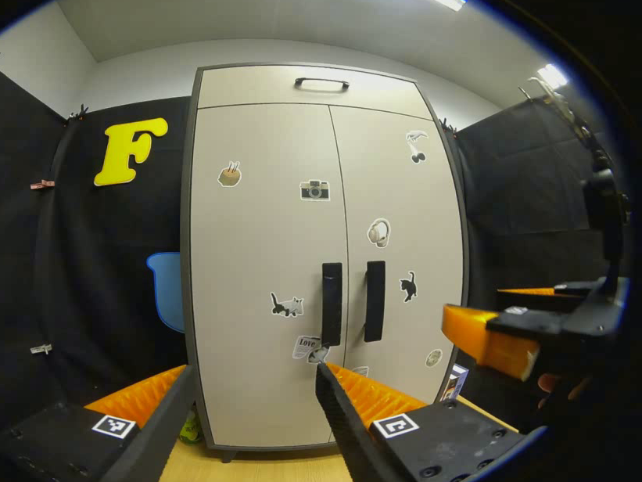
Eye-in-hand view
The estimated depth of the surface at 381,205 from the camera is 44.2 cm.
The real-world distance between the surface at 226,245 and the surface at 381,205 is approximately 28.0 cm.
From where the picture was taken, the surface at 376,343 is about 41.9 cm away.
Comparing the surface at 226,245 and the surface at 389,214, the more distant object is the surface at 389,214.
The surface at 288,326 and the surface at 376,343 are 16.9 cm apart.
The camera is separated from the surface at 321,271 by 40.7 cm.
